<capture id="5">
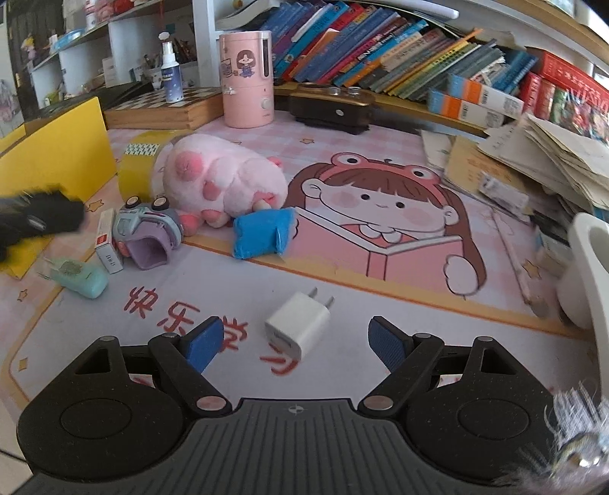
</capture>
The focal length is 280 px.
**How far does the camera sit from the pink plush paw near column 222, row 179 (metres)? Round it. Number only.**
0.20

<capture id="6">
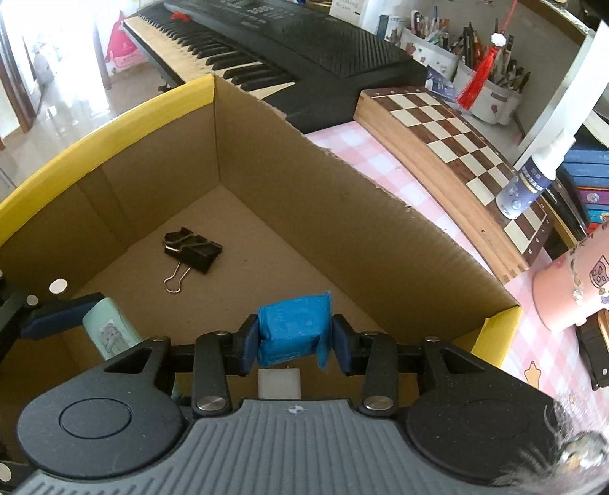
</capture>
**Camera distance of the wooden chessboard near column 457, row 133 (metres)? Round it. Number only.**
0.30

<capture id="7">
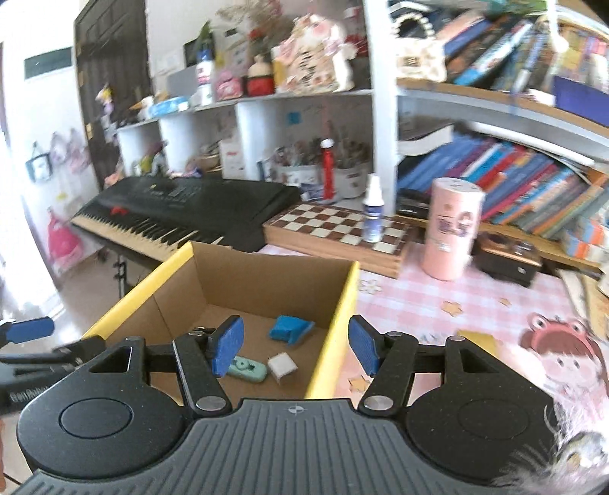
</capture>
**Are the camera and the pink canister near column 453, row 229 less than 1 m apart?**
yes

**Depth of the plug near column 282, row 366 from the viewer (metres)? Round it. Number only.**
0.30

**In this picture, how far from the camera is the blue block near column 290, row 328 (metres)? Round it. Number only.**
0.35

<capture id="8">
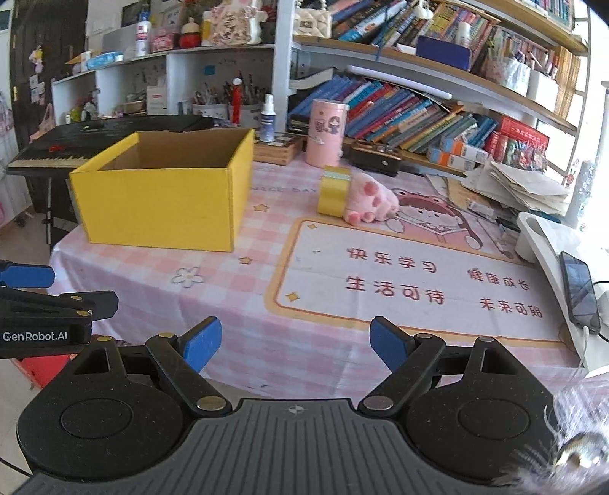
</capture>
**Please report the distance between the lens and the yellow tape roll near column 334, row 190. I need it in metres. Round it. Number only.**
0.42

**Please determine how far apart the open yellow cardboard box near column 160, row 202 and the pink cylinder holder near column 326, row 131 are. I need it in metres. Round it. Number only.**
0.43

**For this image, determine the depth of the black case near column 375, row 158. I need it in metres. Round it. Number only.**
0.66

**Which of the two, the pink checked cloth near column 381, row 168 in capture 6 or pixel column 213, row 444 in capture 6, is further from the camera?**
pink checked cloth near column 381, row 168 in capture 6

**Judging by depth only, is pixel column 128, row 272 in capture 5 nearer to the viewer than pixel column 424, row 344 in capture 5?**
no

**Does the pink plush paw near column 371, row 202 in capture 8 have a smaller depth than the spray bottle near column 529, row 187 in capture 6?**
no

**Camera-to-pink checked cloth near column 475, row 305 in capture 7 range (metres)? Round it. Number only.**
0.38

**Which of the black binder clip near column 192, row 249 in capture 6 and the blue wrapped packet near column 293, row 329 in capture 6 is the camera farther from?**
black binder clip

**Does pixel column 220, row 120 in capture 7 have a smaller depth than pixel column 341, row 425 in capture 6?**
no

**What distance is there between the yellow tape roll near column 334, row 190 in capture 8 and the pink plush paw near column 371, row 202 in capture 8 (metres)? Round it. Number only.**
0.06

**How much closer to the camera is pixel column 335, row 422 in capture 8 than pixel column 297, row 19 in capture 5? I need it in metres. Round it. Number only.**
0.38

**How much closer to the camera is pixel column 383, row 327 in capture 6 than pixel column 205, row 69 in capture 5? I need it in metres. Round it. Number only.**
0.28

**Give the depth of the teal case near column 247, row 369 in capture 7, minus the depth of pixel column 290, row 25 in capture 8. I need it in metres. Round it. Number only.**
-0.25

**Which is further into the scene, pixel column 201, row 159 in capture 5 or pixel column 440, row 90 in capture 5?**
pixel column 440, row 90 in capture 5

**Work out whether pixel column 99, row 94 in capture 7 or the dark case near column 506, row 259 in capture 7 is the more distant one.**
pixel column 99, row 94 in capture 7

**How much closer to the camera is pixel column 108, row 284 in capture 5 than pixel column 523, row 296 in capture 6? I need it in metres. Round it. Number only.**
0.05

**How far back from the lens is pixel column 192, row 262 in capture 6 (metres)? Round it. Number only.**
0.21

